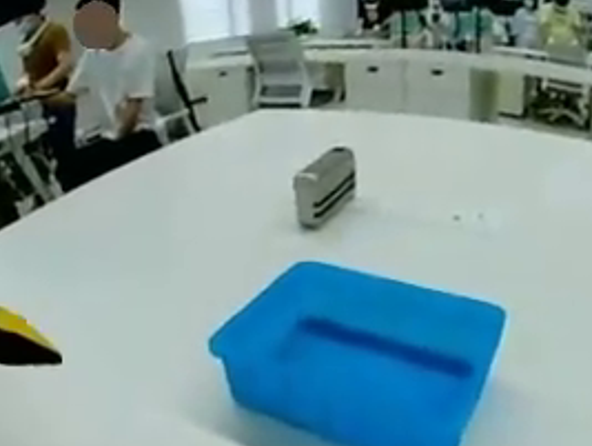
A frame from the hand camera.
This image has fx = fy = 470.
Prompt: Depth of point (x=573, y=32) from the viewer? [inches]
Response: 144.8 in

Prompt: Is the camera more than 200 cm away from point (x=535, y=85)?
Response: yep

